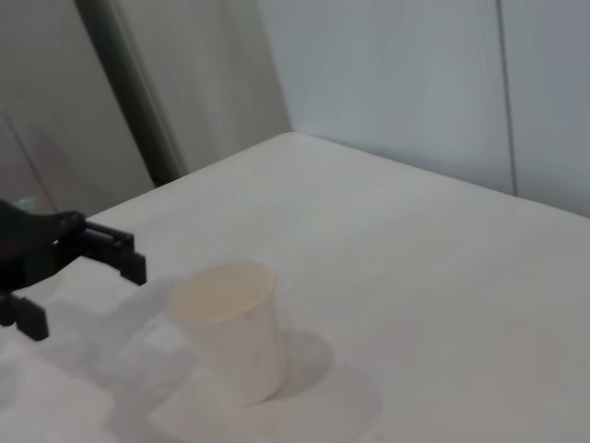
Along the camera's viewing axis, how much farther is point (x=166, y=118) than the paper cup seen at (x=230, y=332) (centimeters)? 147.5 cm
What's the length of the vector from point (x=465, y=374) to the paper cup seen at (x=230, y=332) (centimeters)? 15.3 cm
Seen from the camera, which is farther off, point (x=465, y=374) or point (x=443, y=257)? point (x=443, y=257)
How far away does point (x=459, y=155) sit from the point where this was shot (centimeters)? 59.5 cm
Please report the distance between the lens and point (x=337, y=377). Report lengths in centimeters. 38.9 cm
What's the z-distance of point (x=178, y=39) from the camera (centimeters)? 146.4 cm
Give me the range from the camera to point (x=510, y=387). Report lengths in centimeters. 34.5 cm
Determine the distance from point (x=459, y=155) to point (x=510, y=387). Report lengths in centimeters. 30.6 cm
